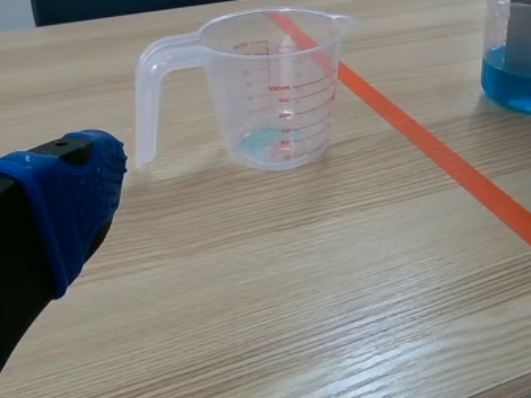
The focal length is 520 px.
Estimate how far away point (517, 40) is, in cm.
37.3
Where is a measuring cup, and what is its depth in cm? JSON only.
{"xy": [258, 84], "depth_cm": 29.9}
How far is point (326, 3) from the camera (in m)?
0.670
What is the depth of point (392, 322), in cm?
23.4
